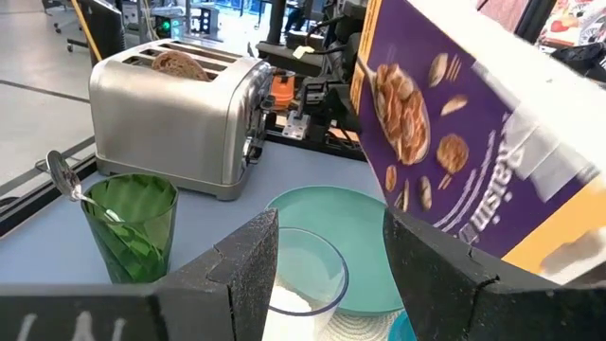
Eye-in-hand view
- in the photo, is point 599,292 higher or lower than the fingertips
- lower
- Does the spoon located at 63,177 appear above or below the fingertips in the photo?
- above
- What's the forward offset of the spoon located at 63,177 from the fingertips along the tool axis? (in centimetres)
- 17 centimetres
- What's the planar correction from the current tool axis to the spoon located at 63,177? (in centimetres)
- 24 centimetres to the left, then 5 centimetres down
